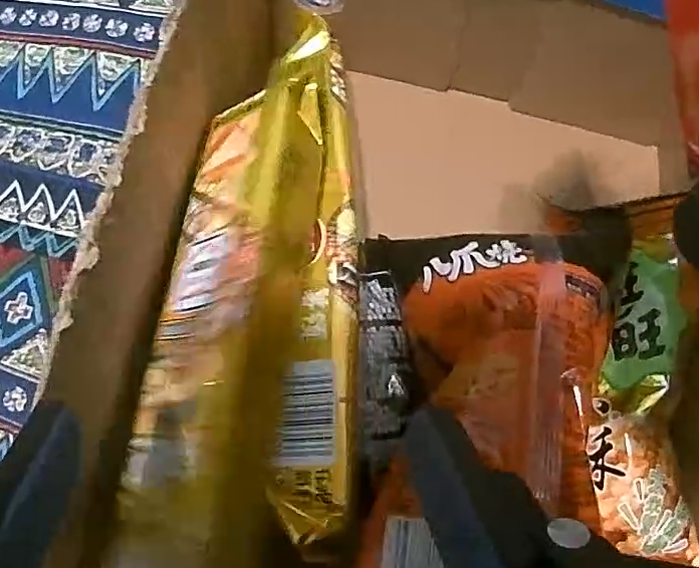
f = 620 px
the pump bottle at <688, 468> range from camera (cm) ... not in this picture
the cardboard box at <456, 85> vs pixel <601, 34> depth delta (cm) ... 5.6
